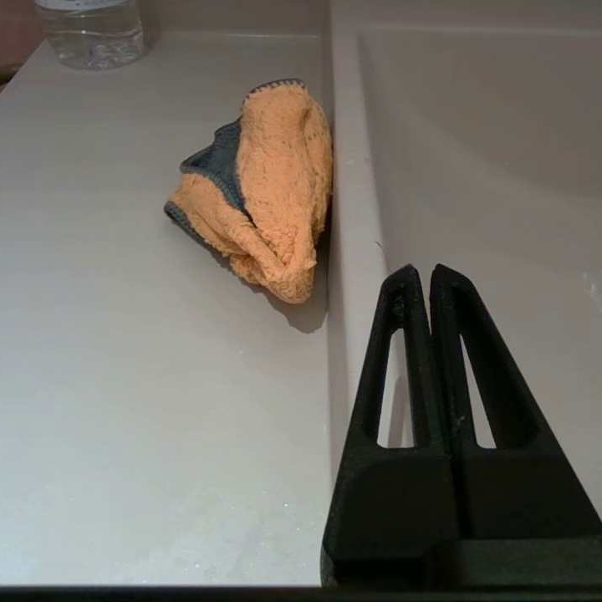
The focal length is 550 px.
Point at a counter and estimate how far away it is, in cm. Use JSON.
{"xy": [50, 350], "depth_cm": 23.5}
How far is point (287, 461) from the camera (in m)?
0.20
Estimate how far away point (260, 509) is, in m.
0.19
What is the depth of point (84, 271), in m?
0.27
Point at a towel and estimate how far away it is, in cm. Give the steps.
Position in the image: (256, 189)
Opposite edges: (222, 257), (329, 132)
Size in the image = √((329 − 222)² + (257 − 132)²) = 165 px
Real size ≈ 7.2 cm
Distance = focal length × real size / size in the image = 550 × 7.2 / 165 = 24.0 cm
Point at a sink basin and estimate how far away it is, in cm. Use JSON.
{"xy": [552, 350], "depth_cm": 29.7}
